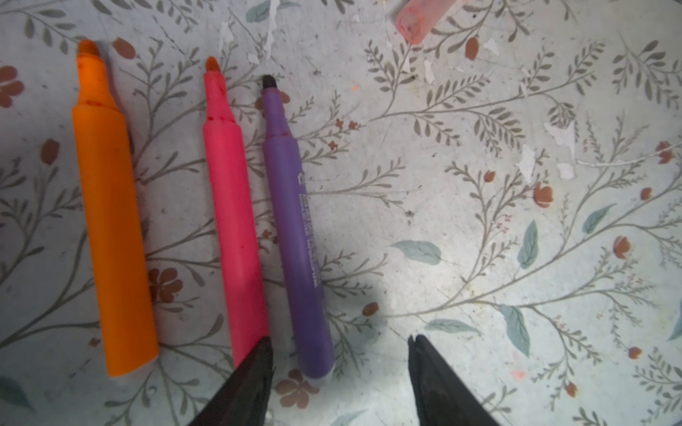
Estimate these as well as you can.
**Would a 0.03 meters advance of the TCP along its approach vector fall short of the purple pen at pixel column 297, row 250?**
No

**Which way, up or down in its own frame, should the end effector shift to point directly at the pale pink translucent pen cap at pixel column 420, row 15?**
Up

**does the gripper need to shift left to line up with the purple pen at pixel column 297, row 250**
Yes

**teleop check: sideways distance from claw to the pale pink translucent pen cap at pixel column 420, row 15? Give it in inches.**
1.6 inches right

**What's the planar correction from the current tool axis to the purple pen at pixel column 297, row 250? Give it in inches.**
0.7 inches left and 1.2 inches up

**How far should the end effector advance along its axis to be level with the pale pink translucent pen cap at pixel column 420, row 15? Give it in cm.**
~8.1 centimeters

